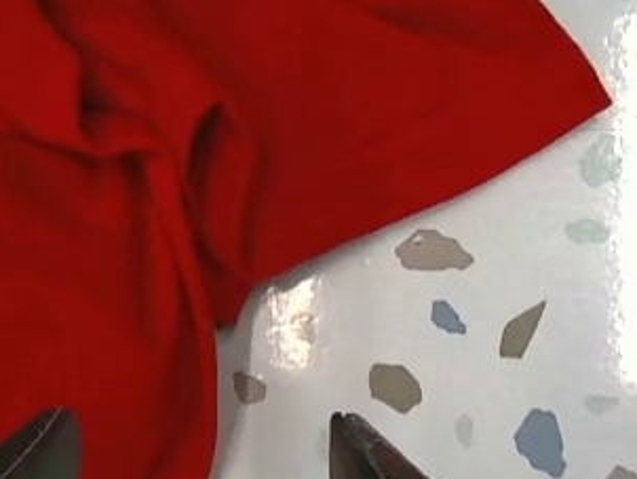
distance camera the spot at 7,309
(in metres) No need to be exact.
0.19

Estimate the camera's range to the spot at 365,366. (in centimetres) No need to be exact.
23

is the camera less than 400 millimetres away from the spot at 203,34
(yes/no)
yes

